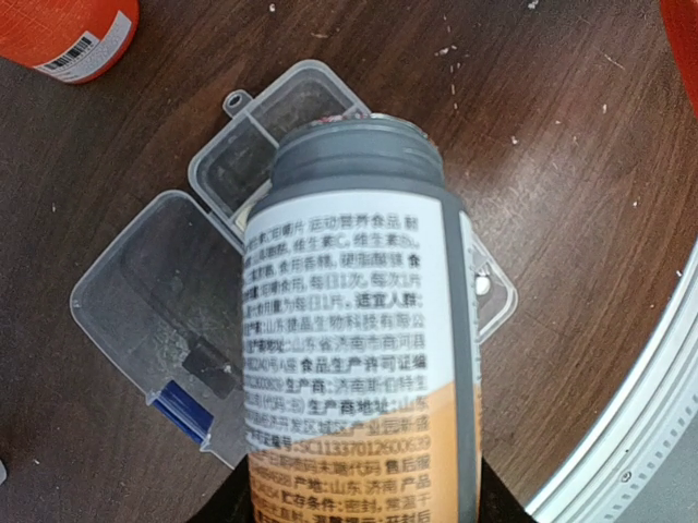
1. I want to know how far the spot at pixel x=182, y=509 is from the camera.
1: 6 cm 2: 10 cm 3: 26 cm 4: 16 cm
4
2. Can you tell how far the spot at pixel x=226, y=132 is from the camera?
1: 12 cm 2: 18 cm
1
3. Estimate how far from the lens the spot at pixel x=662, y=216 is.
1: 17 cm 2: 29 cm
1
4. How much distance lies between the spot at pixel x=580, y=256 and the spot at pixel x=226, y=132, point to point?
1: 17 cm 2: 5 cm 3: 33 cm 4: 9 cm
1
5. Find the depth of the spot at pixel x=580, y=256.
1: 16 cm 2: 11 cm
1
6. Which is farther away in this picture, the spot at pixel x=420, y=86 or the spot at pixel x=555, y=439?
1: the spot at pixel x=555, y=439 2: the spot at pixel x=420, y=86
1
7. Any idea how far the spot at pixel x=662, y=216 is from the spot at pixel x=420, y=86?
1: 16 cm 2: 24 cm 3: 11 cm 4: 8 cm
1
